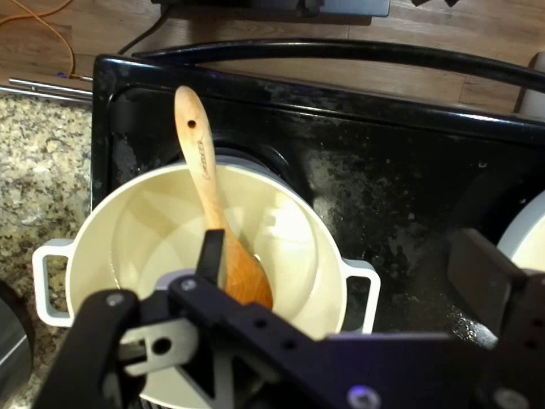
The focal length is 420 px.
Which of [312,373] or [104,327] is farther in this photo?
[104,327]

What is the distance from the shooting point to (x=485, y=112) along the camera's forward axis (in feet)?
1.482

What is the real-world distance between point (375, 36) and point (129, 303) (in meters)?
1.315

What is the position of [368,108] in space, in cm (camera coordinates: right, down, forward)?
(9.9, -10.0, 43.3)

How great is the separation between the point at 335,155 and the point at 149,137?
7.90 inches

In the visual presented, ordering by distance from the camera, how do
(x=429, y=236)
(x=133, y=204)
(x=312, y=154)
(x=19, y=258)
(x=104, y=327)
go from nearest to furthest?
1. (x=104, y=327)
2. (x=133, y=204)
3. (x=312, y=154)
4. (x=429, y=236)
5. (x=19, y=258)

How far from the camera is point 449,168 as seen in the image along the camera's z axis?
0.464m

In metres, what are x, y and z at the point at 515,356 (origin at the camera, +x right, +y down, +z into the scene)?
(0.046, 0.029, 0.081)

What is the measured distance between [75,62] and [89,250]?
1083mm

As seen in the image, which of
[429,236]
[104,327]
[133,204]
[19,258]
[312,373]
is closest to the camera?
[312,373]

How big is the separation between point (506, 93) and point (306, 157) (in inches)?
46.59

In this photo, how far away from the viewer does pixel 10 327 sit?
1.684 feet

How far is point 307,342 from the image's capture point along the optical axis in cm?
8.6

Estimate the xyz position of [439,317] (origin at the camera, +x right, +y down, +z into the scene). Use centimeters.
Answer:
(20.7, 14.0, 52.1)

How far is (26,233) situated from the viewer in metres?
0.521

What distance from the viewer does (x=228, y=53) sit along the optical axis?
1.579 ft

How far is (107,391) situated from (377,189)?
418 millimetres

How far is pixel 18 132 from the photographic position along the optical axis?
48.4 centimetres

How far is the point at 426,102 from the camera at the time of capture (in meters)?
0.445

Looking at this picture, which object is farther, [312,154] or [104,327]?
[312,154]

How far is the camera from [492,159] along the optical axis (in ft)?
1.521

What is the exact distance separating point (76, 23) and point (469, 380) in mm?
1407

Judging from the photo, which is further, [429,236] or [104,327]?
[429,236]
